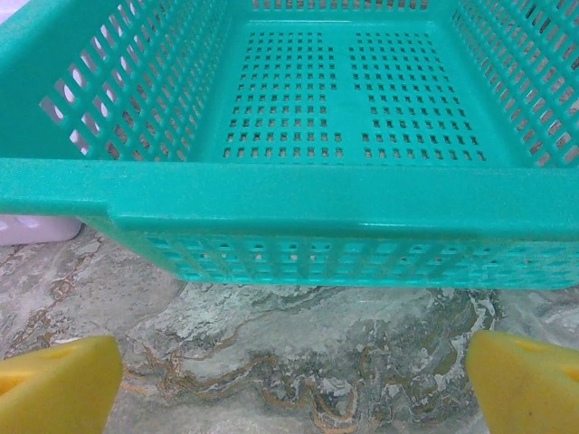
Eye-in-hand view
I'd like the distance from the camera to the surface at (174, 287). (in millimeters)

approximately 172 mm

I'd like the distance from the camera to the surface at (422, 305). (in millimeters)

approximately 165 mm

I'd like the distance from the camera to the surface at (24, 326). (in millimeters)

approximately 160 mm

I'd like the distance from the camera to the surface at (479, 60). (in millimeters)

approximately 268 mm

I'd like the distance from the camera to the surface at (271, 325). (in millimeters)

approximately 159 mm

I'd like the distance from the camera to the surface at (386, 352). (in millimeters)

approximately 151 mm

